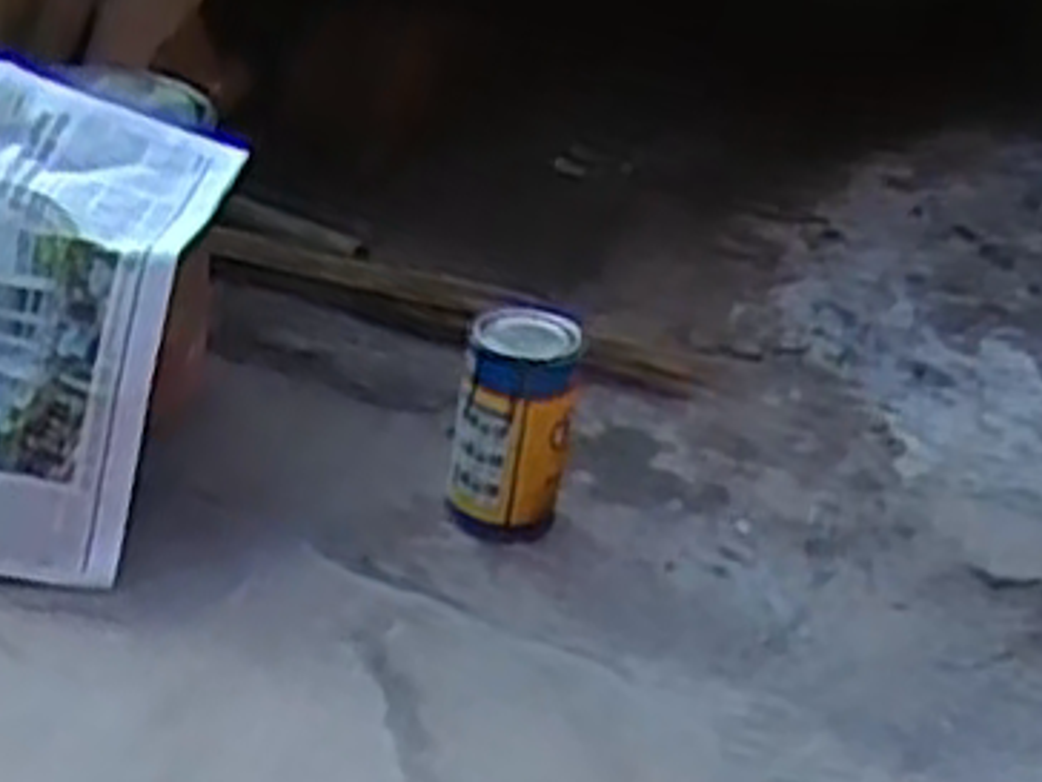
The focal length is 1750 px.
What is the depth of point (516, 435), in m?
1.069
